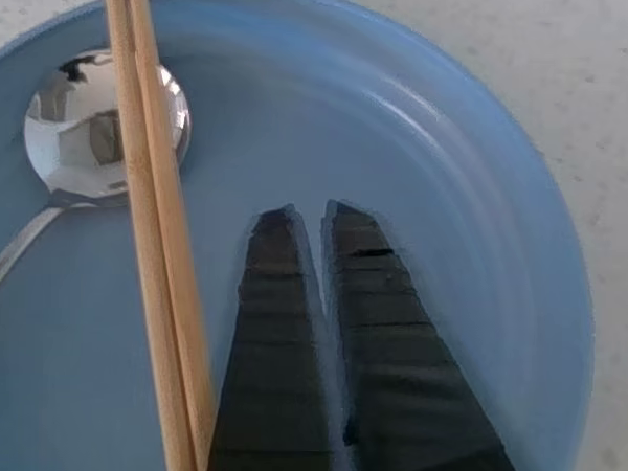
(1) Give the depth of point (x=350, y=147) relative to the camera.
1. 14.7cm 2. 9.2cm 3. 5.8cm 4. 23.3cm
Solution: 4
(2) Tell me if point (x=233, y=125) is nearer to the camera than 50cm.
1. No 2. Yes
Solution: 2
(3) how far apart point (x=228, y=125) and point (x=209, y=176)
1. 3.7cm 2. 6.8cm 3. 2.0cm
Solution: 3
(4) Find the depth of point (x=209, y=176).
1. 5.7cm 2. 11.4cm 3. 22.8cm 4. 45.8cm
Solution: 3
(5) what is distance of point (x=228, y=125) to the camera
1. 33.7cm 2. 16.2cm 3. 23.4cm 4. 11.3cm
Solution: 3
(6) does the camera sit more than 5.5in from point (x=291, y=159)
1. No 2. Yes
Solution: 2
